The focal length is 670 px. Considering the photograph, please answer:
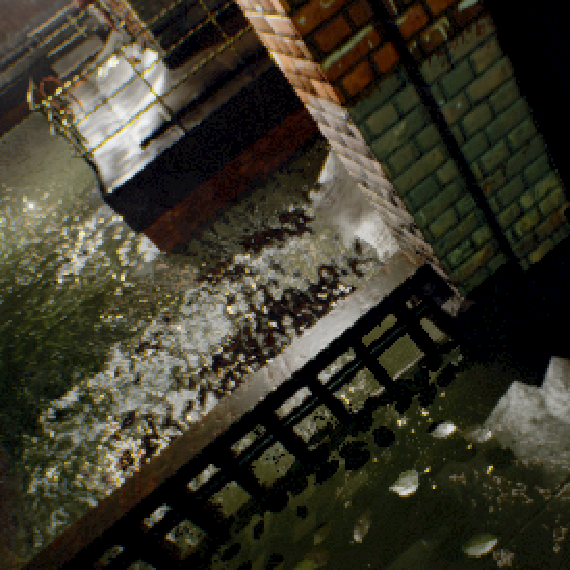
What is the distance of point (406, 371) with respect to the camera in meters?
3.65

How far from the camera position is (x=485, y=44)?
2.61m

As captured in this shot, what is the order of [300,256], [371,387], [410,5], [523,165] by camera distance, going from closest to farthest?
[410,5] < [523,165] < [371,387] < [300,256]

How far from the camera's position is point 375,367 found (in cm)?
347

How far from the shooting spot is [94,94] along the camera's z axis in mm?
17827

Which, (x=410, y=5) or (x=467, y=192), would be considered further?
(x=467, y=192)

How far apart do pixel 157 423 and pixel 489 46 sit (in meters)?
4.16

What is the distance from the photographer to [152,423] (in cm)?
580

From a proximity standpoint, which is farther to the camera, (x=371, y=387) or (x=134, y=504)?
(x=371, y=387)

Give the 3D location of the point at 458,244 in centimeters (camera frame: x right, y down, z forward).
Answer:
(84, -19, 308)

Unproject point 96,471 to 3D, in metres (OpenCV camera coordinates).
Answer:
(-1.31, 1.37, 5.06)

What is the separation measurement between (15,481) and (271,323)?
2.30 m

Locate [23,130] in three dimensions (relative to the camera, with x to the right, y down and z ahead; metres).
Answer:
(-11.06, -6.66, 33.38)

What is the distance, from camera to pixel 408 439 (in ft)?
11.1

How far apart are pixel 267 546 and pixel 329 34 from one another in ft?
8.53

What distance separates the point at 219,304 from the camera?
1134cm

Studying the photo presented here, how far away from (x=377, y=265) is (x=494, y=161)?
1.90 metres

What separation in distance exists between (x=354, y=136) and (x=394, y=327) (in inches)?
43.4

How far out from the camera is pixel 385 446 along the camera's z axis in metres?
3.26

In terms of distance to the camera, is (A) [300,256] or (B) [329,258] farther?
(A) [300,256]

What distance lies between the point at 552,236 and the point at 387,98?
102 cm

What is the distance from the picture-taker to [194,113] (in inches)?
426

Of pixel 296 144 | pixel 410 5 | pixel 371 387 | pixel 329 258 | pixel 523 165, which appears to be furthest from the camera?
pixel 296 144
